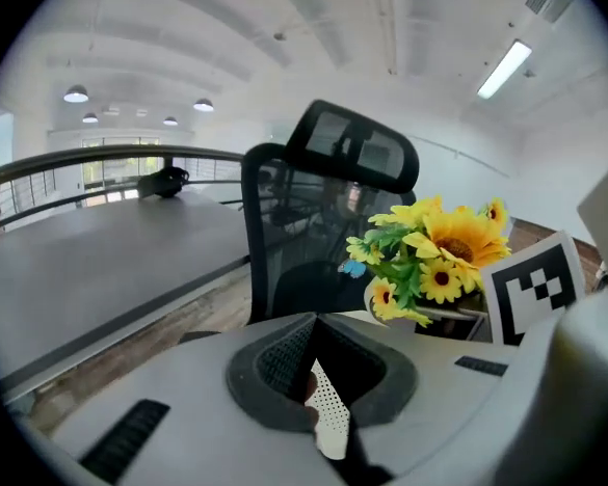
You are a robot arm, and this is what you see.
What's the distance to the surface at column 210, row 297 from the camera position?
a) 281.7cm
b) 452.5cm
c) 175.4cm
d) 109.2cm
d
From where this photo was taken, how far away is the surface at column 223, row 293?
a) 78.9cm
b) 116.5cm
b
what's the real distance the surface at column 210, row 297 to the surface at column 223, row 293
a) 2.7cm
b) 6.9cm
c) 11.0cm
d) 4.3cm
c
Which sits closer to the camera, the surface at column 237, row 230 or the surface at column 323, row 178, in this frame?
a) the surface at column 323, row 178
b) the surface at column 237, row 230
a
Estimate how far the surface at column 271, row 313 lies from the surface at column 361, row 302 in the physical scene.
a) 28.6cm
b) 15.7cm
a
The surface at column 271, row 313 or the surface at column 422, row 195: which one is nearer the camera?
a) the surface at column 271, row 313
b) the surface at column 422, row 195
a
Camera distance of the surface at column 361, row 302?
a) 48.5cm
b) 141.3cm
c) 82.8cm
a
